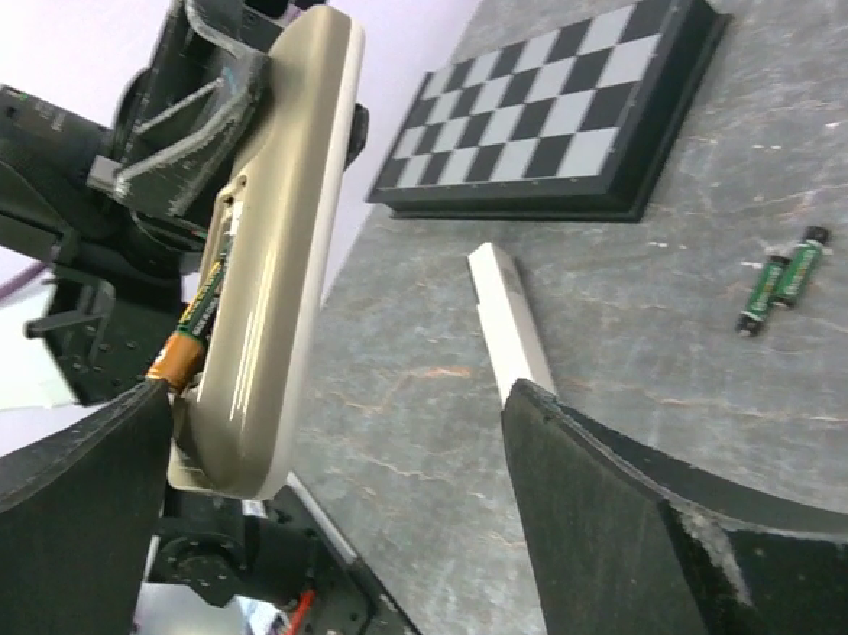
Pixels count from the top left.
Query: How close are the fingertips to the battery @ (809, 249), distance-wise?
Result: 28.1 cm
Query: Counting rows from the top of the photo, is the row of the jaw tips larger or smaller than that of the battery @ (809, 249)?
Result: larger
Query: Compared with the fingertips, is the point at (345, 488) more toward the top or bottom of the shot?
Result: bottom
